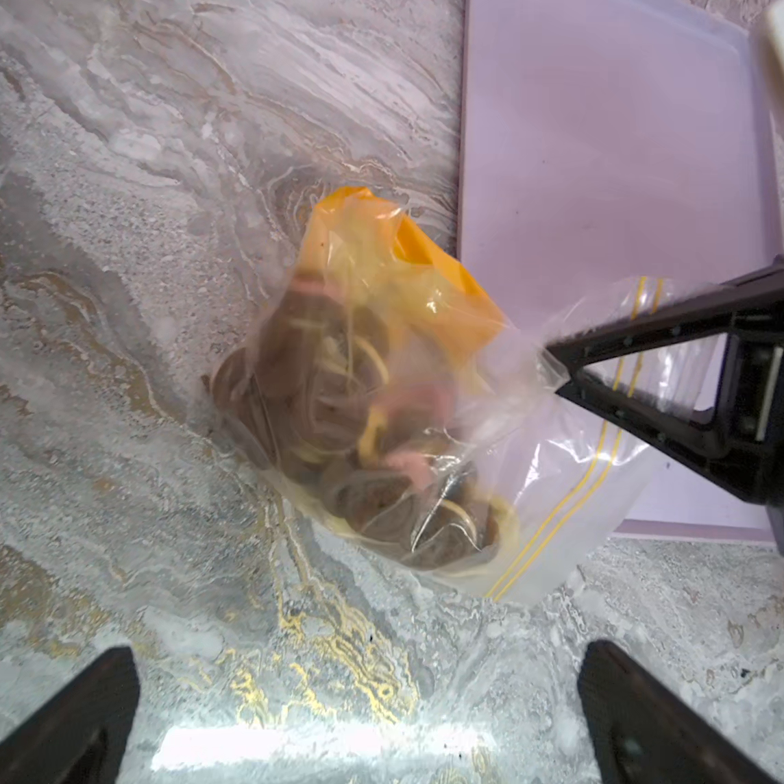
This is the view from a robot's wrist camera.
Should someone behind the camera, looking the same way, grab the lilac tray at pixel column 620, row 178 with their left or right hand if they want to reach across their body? left
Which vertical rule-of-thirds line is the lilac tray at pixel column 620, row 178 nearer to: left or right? right
